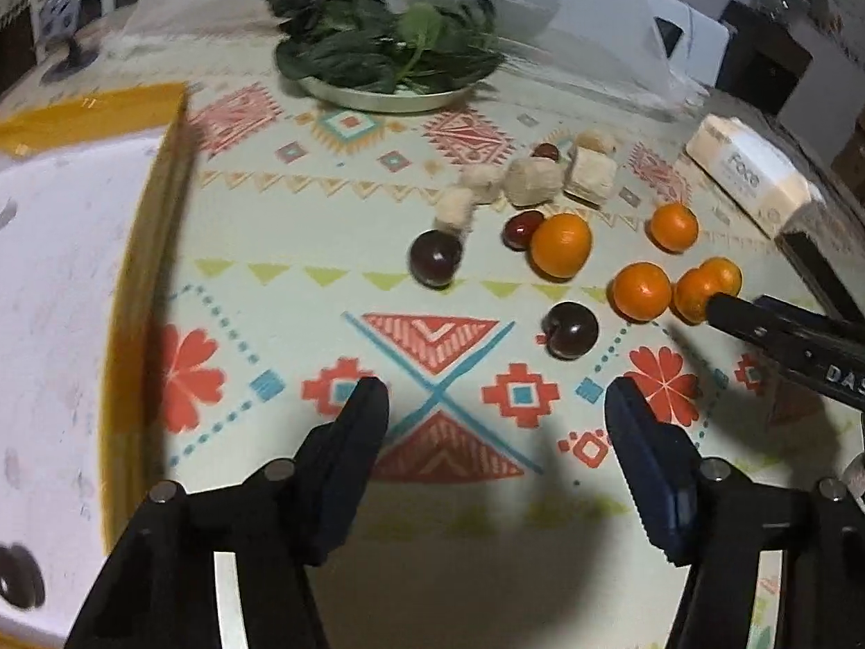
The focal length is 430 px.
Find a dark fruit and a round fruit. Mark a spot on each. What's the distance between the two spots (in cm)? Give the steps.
Dark fruit: at (571, 330), depth ≈ 19.4 cm
Round fruit: at (560, 248), depth ≈ 21.7 cm
Gap in the image plane ≈ 3.9 cm
Depth gap = 21.7 - 19.4 = 2.3 cm
Total distance = sqrt(gap in the image plane^2 + depth gap^2) = sqrt(3.9^2 + 2.3^2) = 4.5 cm
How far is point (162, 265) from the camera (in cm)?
16.7
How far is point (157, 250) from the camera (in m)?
0.154
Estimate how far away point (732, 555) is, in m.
0.051
